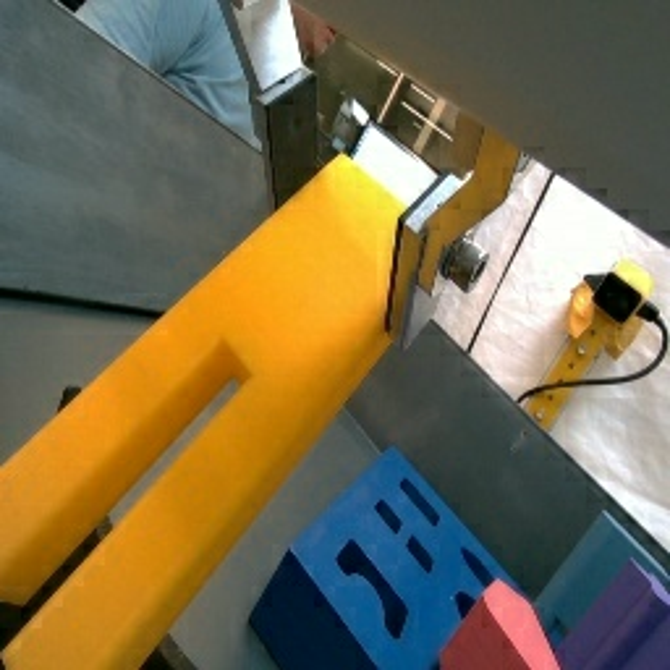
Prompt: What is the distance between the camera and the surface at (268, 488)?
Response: 10.7 cm

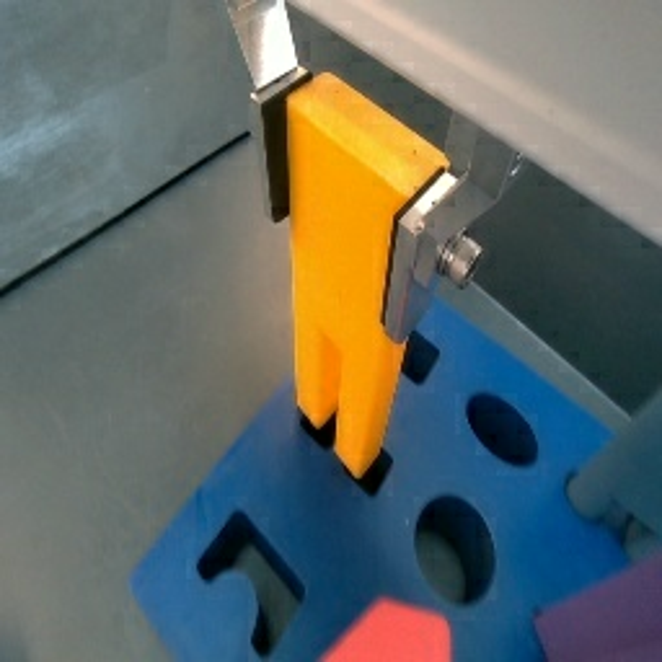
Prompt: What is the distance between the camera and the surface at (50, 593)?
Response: 24.1 cm

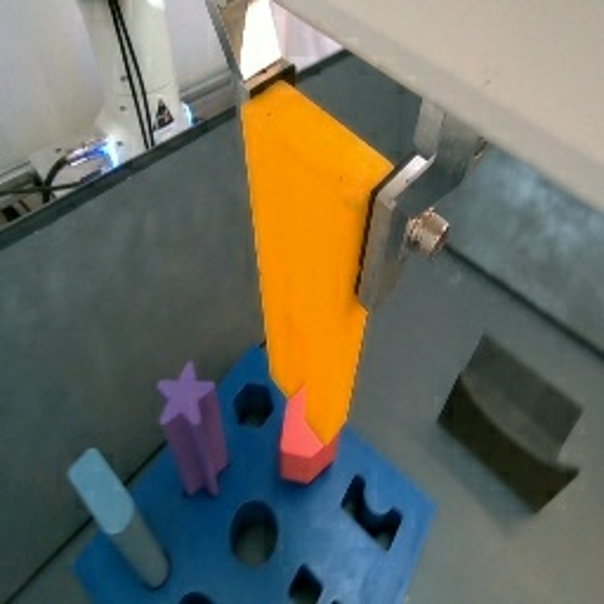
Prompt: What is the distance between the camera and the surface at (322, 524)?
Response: 32.9 cm

